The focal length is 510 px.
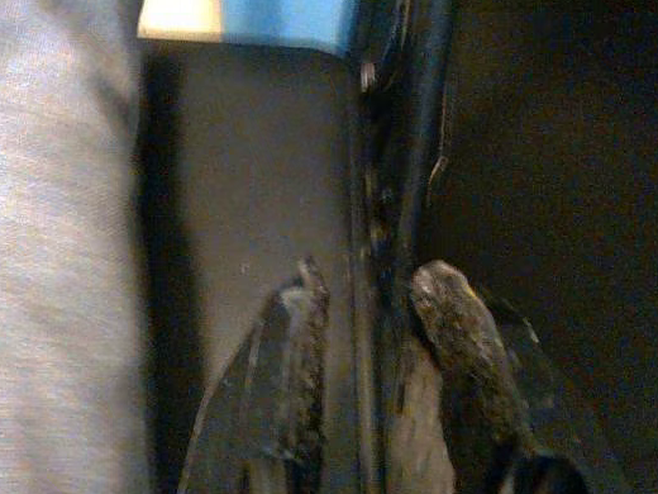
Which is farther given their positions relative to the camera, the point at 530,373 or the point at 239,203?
the point at 239,203

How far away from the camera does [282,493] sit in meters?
0.066

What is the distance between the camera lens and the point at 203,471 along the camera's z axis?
0.220ft

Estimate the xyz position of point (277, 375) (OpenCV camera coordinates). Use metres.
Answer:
(-0.007, 0.019, 0.075)

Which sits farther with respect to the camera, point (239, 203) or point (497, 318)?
point (239, 203)

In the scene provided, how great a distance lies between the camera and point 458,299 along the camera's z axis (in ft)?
0.295

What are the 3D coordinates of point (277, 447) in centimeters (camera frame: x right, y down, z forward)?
(-0.7, 2.6, 6.8)

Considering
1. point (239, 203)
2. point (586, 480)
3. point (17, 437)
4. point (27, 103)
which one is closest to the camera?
point (586, 480)

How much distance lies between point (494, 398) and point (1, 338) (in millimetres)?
127

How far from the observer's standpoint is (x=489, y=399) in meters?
0.075

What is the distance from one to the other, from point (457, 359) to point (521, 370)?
0.010 metres

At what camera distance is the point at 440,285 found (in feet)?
0.322

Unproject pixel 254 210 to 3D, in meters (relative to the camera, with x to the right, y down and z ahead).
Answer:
(-0.045, -0.022, 0.310)

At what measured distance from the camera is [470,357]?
3.17 inches

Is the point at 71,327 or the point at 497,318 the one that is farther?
the point at 71,327

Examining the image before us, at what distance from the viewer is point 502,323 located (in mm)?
84

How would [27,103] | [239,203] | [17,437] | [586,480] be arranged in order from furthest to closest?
[239,203]
[27,103]
[17,437]
[586,480]

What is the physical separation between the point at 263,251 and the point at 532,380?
0.236 meters

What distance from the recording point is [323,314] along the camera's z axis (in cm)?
9.3

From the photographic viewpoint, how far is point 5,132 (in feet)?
0.540
